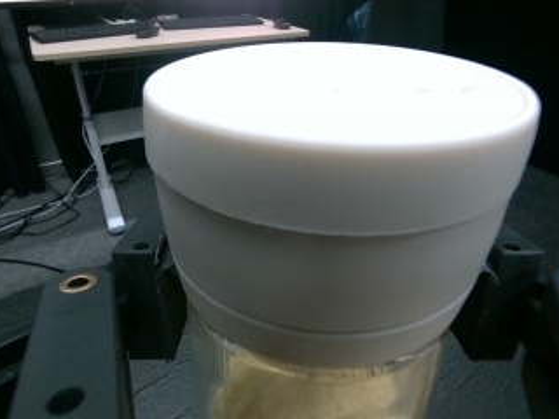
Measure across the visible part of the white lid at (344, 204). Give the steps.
Real span ≈ 5.6 cm
Edges: (161, 204), (505, 204)
Span in pixels = 505 - 161 = 344 px
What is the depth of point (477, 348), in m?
0.082
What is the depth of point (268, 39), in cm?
180.6
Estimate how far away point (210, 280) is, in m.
0.065
